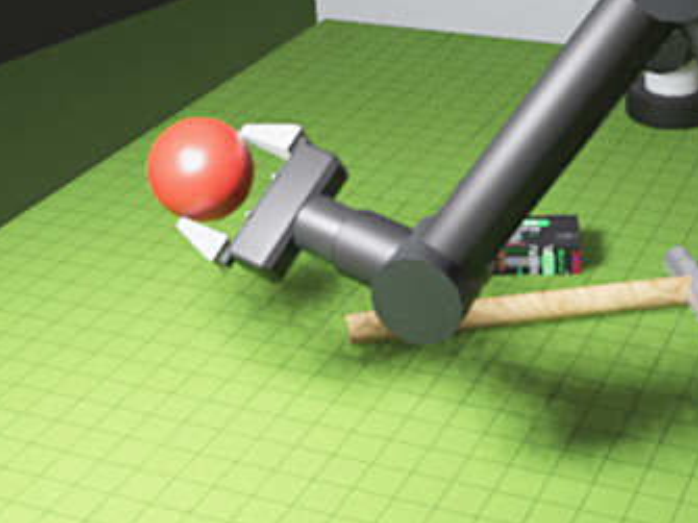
The estimated depth of the spot at pixel x=471, y=205 from the camera is 90.1 cm.
The real-world distance between the hammer @ x=586, y=303 and the spot at pixel x=488, y=151 is approximately 29.4 cm.
Depth comparison of the hammer @ x=586, y=303 and the spot at pixel x=488, y=151: the farther is the hammer @ x=586, y=303.
The spot at pixel x=469, y=155 sits 148.7 cm from the camera.
The z-distance from the camera to the spot at pixel x=692, y=457 is 97.9 cm.
